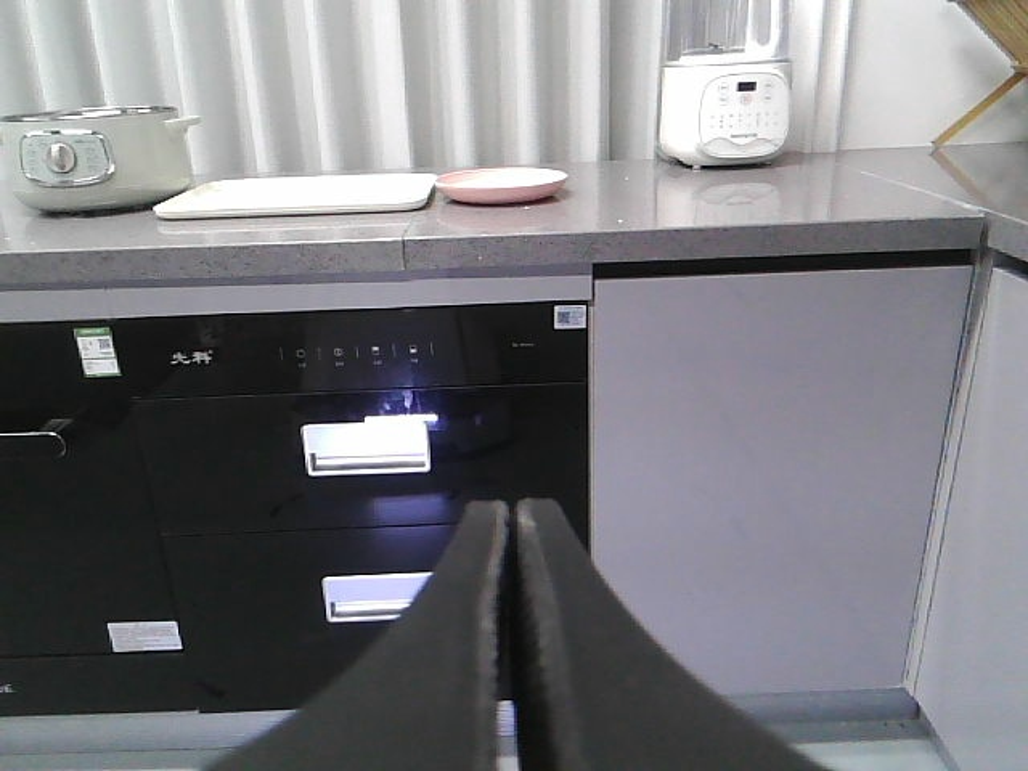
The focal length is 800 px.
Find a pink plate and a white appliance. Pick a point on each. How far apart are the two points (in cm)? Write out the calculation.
Pink plate: at (452, 183), depth ≈ 120.3 cm
White appliance: at (726, 73), depth ≈ 127.6 cm
Offset across the image ≈ 47.0 cm
Depth offset = 127.6 − 120.3 = 7.3 cm
Distance = √(offset across the image² + depth offset²) = √(47.0² + 7.3²) = 47.6 cm
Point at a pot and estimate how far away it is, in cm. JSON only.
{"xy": [84, 159], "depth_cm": 108.6}
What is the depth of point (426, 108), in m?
1.518
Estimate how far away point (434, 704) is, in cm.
6.8
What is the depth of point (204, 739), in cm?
124.6
